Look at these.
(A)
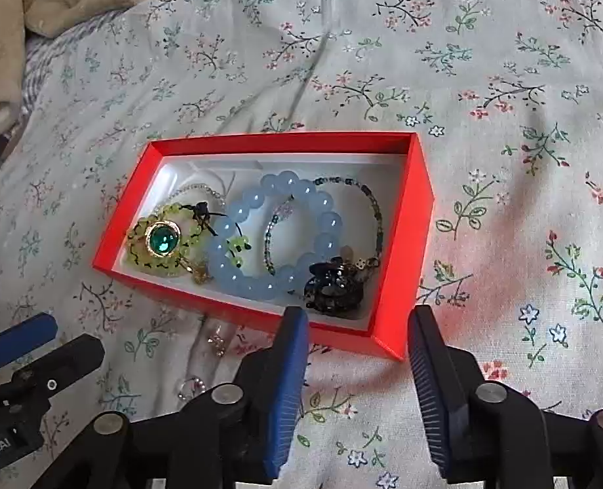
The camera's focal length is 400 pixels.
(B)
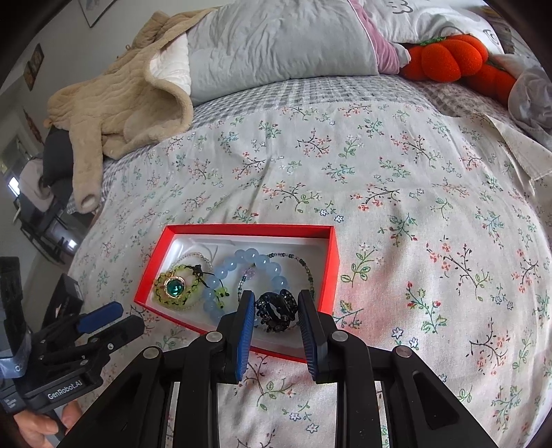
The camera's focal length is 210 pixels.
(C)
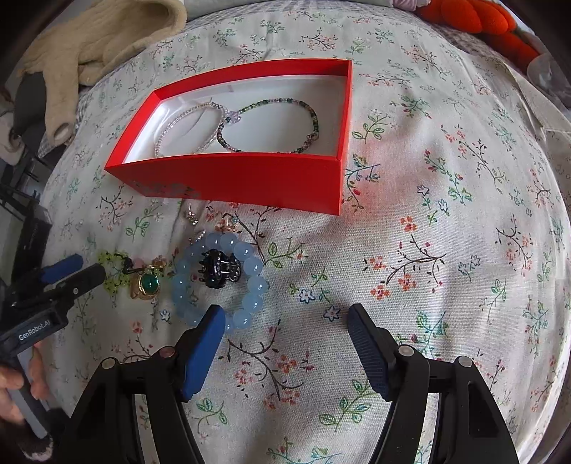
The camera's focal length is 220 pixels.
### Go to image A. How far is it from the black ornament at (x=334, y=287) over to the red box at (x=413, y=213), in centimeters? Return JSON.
{"value_cm": 4.8}

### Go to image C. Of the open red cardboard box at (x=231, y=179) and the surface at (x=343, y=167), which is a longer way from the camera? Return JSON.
{"value": "open red cardboard box at (x=231, y=179)"}

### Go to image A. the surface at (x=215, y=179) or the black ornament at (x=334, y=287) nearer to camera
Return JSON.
{"value": "black ornament at (x=334, y=287)"}

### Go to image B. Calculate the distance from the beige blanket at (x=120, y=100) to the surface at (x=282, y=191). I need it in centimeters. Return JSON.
{"value_cm": 90.8}

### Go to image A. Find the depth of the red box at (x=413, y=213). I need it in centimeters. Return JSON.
{"value_cm": 17.1}

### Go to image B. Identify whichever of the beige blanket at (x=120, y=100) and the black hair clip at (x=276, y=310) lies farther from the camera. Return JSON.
{"value": "beige blanket"}

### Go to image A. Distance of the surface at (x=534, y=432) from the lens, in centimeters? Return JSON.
{"value_cm": 5.9}

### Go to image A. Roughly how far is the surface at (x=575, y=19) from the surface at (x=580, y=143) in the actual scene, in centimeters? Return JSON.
{"value_cm": 15.3}

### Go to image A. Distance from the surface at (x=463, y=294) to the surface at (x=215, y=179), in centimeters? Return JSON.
{"value_cm": 15.5}

